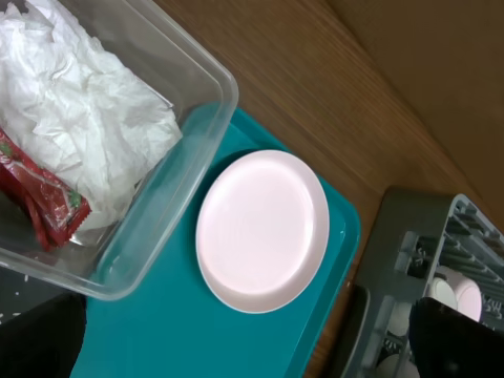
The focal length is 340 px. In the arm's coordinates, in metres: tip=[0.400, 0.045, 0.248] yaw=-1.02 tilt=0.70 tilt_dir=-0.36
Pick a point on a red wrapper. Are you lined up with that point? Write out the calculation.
Red wrapper: at (55, 205)
Where the gripper would land if it went straight down: (96, 216)
Gap right in the image ≈ -0.033 m
Gap up in the image ≈ 0.012 m
Image right, in the arm's axes = (cos(yaw), sin(yaw)) = (cos(-1.02), sin(-1.02)) = (0.523, -0.852)
Image up, in the arm's axes = (-sin(yaw), cos(yaw)) = (0.852, 0.523)
Move = gap right * image right + gap up * image up = -0.033 * (0.523, -0.852) + 0.012 * (0.852, 0.523) = (-0.007, 0.034) m
Target = tip + move = (0.400, 0.045) + (-0.007, 0.034) = (0.393, 0.079) m
Length of the move = sqrt((-0.007)^2 + 0.034^2) = 0.035 m
Lined up (within 0.02 m)? 0.035 >= 0.02, so no
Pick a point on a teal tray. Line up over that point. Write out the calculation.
Teal tray: at (167, 332)
Where the gripper would land if it went straight down: (96, 216)
Gap right in the image ≈ 0.071 m
Gap up in the image ≈ -0.131 m
Image right, in the arm's axes = (cos(yaw), sin(yaw)) = (cos(-1.02), sin(-1.02)) = (0.523, -0.852)
Image up, in the arm's axes = (-sin(yaw), cos(yaw)) = (0.852, 0.523)
Move = gap right * image right + gap up * image up = 0.071 * (0.523, -0.852) + (-0.131) * (0.852, 0.523) = (-0.074, -0.129) m
Target = tip + move = (0.400, 0.045) + (-0.074, -0.129) = (0.326, -0.084) m
Length of the move = sqrt((-0.074)^2 + (-0.129)^2) = 0.149 m
Lined up before moving (within 0.02 m)? 0.149 >= 0.02, so no
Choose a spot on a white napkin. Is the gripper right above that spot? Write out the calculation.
White napkin: at (81, 113)
Where the gripper would land if it went straight down: (96, 216)
Gap right in the image ≈ -0.013 m
Gap up in the image ≈ 0.083 m
Image right, in the arm's axes = (cos(yaw), sin(yaw)) = (cos(-1.02), sin(-1.02)) = (0.523, -0.852)
Image up, in the arm's axes = (-sin(yaw), cos(yaw)) = (0.852, 0.523)
Move = gap right * image right + gap up * image up = -0.013 * (0.523, -0.852) + 0.083 * (0.852, 0.523) = (0.064, 0.054) m
Target = tip + move = (0.400, 0.045) + (0.064, 0.054) = (0.464, 0.099) m
Length of the move = sqrt(0.064^2 + 0.054^2) = 0.084 m
Lined up (within 0.02 m)? 0.084 >= 0.02, so no
